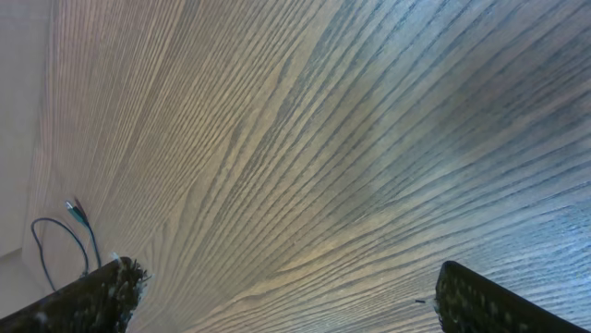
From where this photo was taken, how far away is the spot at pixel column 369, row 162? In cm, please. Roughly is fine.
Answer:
About 20 cm.
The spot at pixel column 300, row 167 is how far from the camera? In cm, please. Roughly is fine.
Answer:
About 23 cm.
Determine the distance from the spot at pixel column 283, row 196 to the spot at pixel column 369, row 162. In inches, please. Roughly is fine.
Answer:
About 3 in.
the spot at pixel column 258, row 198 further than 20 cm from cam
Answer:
Yes.
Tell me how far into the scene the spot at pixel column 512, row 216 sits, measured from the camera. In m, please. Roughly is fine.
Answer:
About 0.17 m.
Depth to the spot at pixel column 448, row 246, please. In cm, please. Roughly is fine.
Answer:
About 20 cm.
